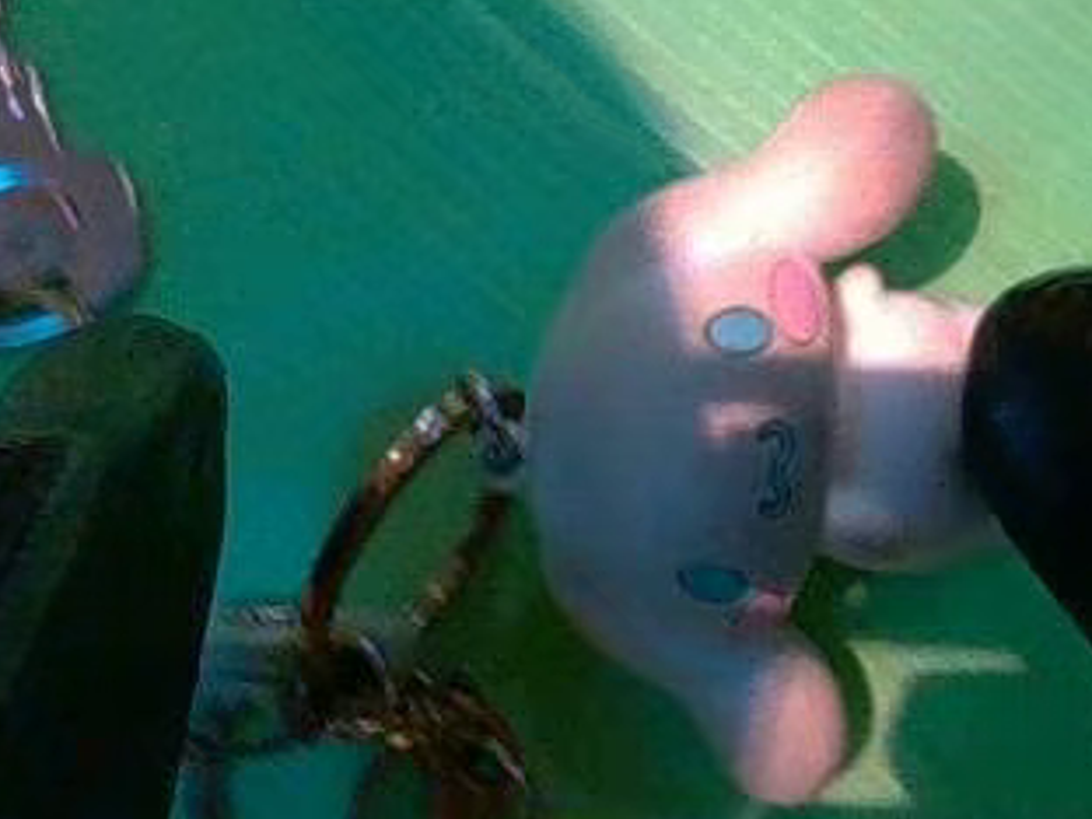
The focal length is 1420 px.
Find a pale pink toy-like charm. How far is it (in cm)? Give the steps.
Pixel: (740, 414)
Endpoints: (742, 159), (764, 799)
Apparent size = sqrt((764 - 742)^2 + (799 - 159)^2) = 640 px
Real size: about 4.7 cm
Depth = focal length * real size / apparent size = 1420 * 4.7 / 640 = 10.4 cm
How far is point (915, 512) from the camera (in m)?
0.102
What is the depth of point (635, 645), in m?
0.102
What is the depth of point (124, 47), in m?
0.141
